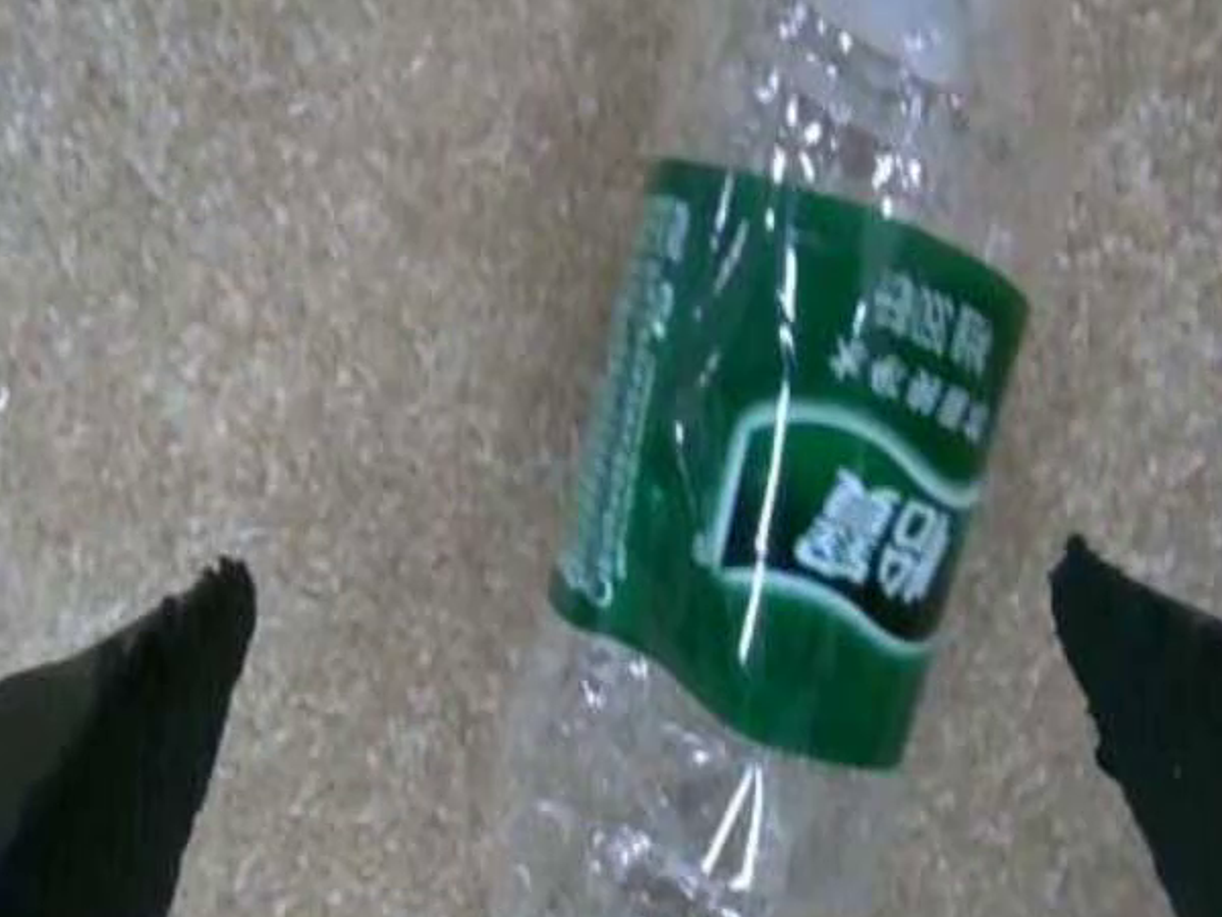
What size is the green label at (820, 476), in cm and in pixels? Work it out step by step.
Real size ≈ 5.6 cm
Edges: (594, 414), (968, 517)
Size in the image = √((968 - 594)² + (517 - 414)²) = 388 px
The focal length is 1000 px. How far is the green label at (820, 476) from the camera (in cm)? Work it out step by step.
Distance from the camera = focal length × real size / size in the image = 1000 × 5.6 / 388 = 14.4 cm
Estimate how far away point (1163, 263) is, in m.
0.196
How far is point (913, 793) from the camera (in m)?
0.204
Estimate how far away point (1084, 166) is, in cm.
19.4
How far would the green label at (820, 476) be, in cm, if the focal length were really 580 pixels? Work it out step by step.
Distance from the camera = focal length × real size / size in the image = 580 × 5.6 / 388 = 8.4 cm
